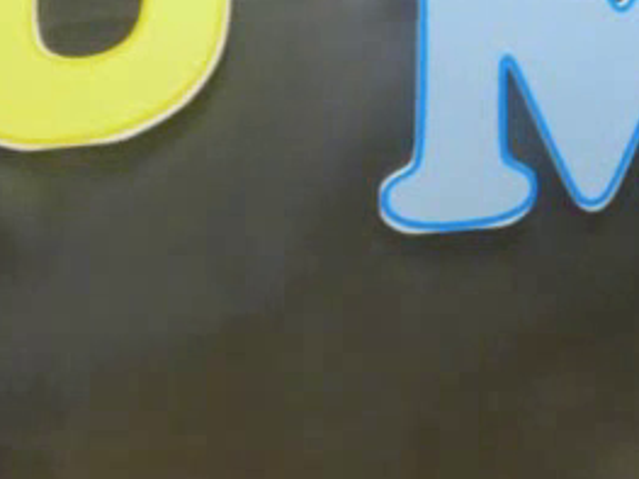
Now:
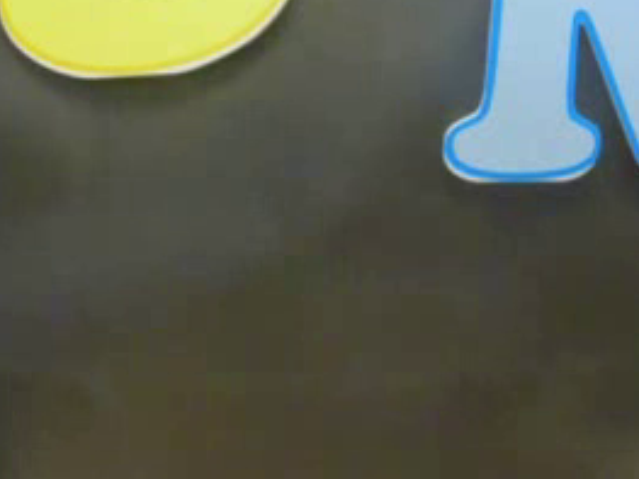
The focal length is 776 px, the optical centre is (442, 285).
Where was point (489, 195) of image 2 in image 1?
[429, 244]
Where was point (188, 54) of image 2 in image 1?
[124, 122]
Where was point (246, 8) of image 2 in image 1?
[178, 72]
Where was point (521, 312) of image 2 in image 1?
[469, 355]
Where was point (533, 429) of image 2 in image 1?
[492, 467]
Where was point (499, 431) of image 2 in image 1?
[459, 472]
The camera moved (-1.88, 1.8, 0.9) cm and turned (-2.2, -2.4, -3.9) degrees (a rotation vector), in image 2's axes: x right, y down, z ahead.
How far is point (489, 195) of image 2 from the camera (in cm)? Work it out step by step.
Match in image 1: (429, 244)
Lens distortion: too large to triangulate
Estimated depth ≈ 59.9 cm
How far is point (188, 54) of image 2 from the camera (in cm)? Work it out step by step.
Match in image 1: (124, 122)
Lens distortion: too large to triangulate
Estimated depth ≈ 56.0 cm
